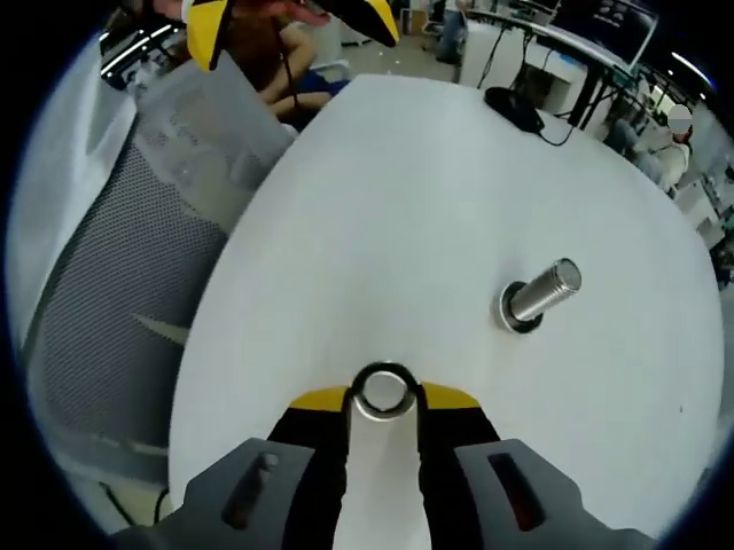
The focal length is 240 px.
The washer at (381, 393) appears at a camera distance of 0.136 metres.
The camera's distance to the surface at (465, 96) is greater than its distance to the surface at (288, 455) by 0.230 metres.
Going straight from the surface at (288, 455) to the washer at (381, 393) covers 0.092 metres.
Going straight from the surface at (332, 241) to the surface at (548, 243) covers 0.184 metres.
